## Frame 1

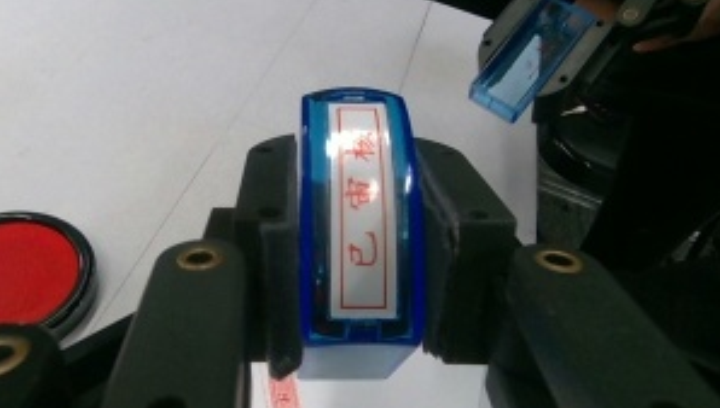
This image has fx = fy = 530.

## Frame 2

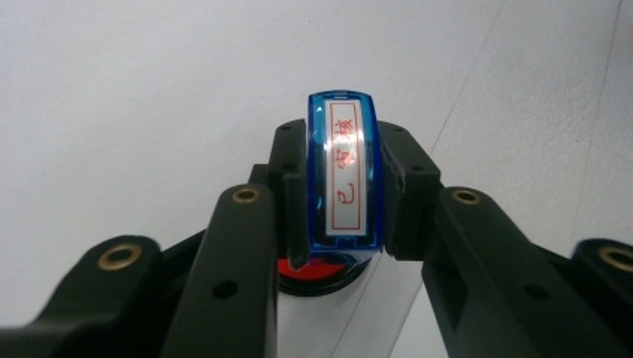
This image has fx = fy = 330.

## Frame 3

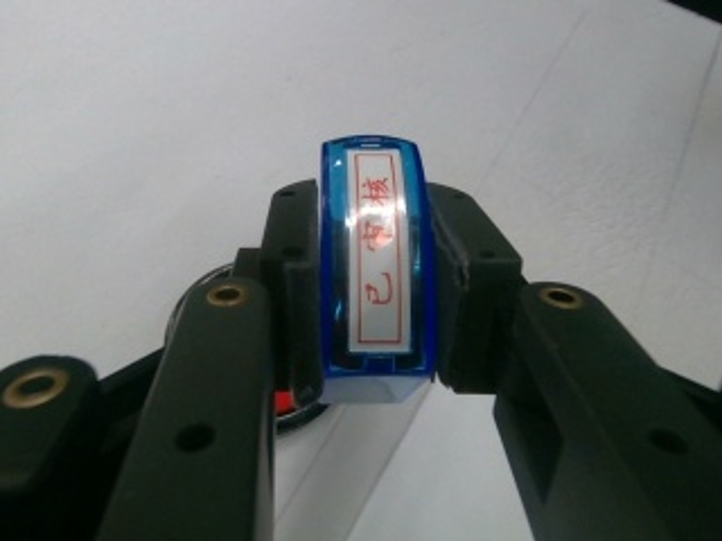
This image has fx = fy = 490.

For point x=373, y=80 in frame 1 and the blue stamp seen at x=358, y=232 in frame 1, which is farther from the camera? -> point x=373, y=80 in frame 1
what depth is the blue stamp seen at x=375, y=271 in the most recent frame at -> ~0.099 meters
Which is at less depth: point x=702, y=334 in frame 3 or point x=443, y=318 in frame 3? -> point x=443, y=318 in frame 3
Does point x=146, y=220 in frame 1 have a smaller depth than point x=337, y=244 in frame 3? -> no
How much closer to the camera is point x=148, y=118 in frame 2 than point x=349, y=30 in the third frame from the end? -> 0.245 meters
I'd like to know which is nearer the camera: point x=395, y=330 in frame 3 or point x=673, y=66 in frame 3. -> point x=395, y=330 in frame 3
